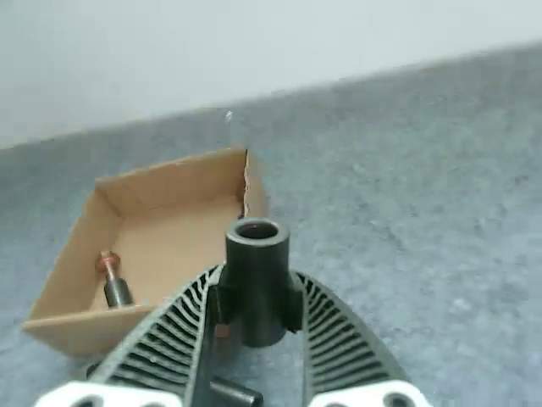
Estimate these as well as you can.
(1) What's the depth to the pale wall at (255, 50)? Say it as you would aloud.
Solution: four hundred forty-eight millimetres
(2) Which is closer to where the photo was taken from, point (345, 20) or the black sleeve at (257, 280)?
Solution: the black sleeve at (257, 280)
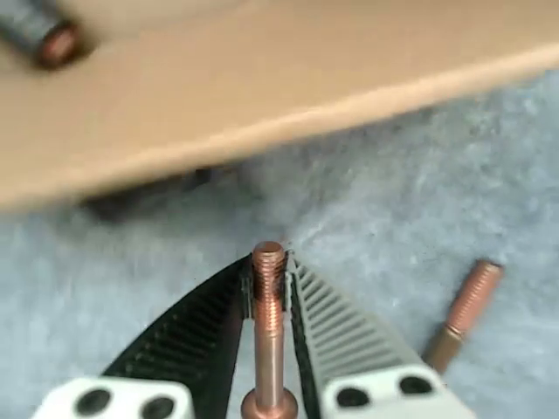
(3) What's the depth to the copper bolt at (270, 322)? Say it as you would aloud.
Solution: one hundred twenty-three millimetres
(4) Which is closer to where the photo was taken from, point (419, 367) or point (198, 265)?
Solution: point (419, 367)
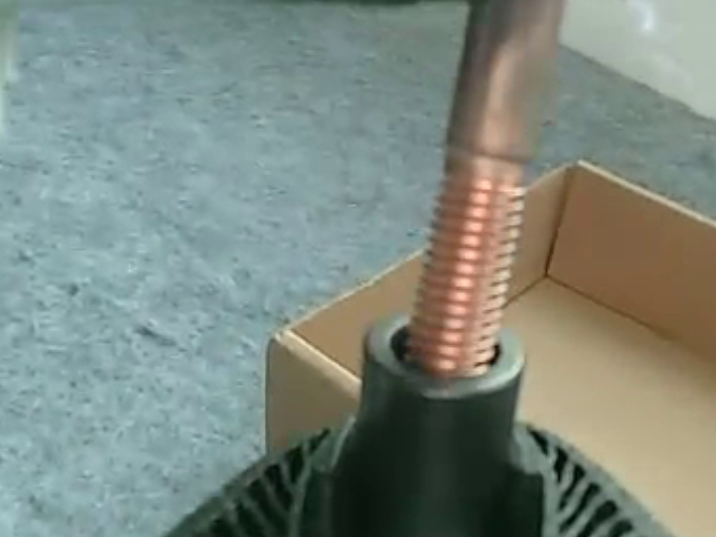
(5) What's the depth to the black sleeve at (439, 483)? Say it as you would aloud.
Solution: one hundred eight millimetres
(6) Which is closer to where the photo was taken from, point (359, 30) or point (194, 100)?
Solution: point (194, 100)
